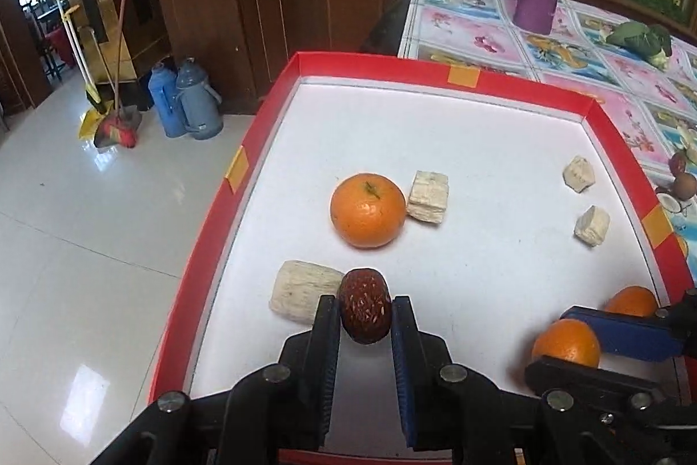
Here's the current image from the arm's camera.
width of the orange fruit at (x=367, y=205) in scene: 3.5 cm
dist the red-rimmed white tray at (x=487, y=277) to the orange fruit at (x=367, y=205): 7.0 cm
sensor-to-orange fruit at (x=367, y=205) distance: 15.3 cm
